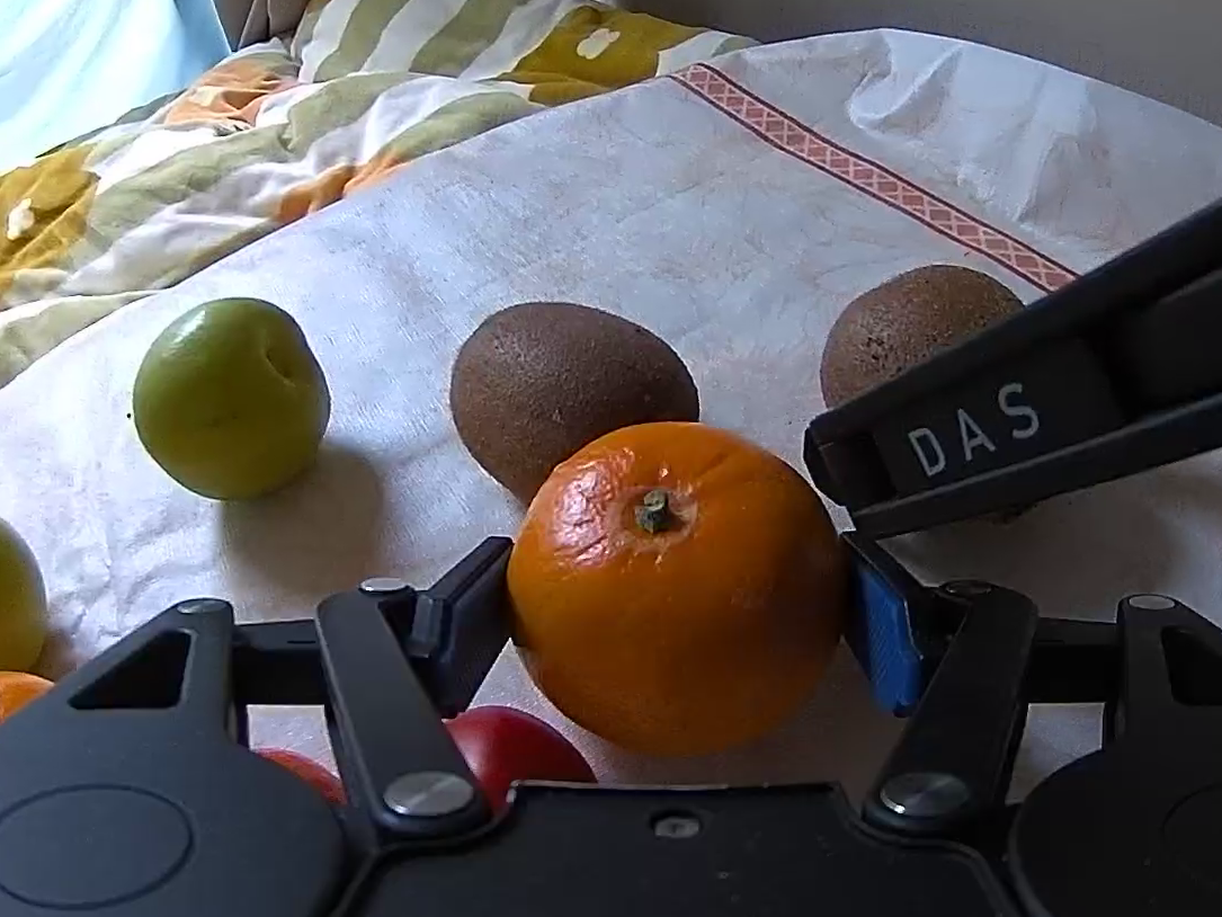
[request] I'm curious how wide the large orange seen at <674, 569> is.
(1) 2.5 cm
(2) 5.2 cm
[reply] (2) 5.2 cm
[request] Which is nearer to us in this shot, the brown fruit seen at <549, 376> or the striped quilt seen at <422, 51>?
(1) the striped quilt
(2) the brown fruit
[reply] (2) the brown fruit
[request] i need the depth for the large orange seen at <674, 569>
(1) 11.6 cm
(2) 7.9 cm
(3) 5.4 cm
[reply] (1) 11.6 cm
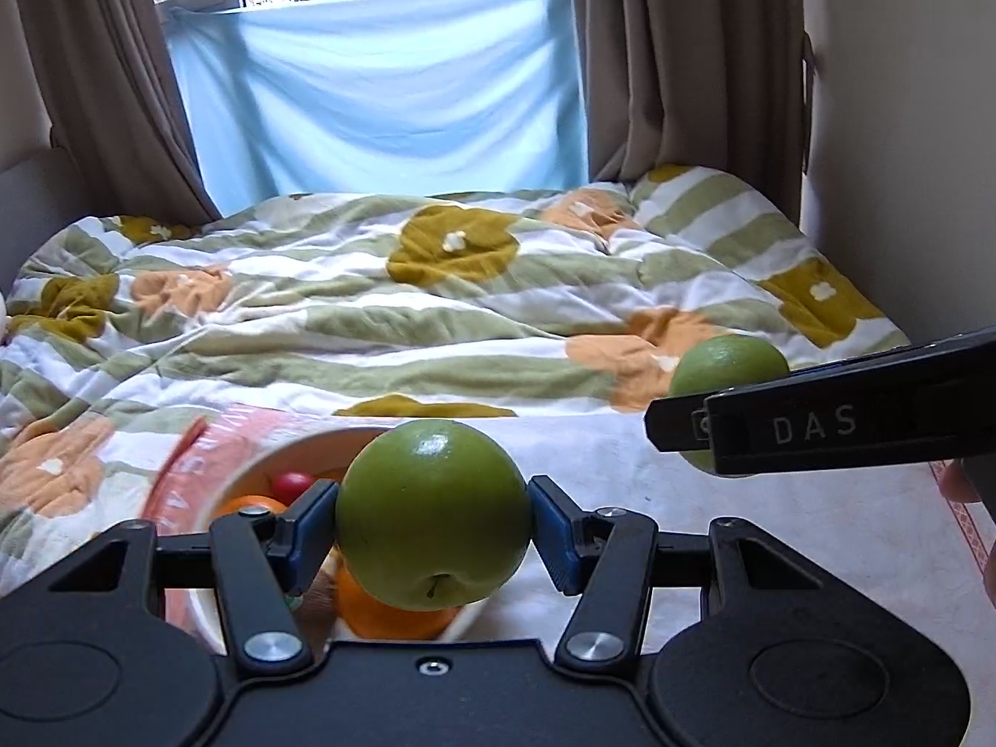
[request] I'm curious how wide the green apple seen at <432, 504> is.
(1) 10.4 cm
(2) 4.8 cm
(3) 2.2 cm
[reply] (2) 4.8 cm
[request] Which is nearer to us in this shot, the fruit-filled bowl seen at <326, 454> or the green apple seen at <432, 504>?
(1) the green apple
(2) the fruit-filled bowl
[reply] (1) the green apple
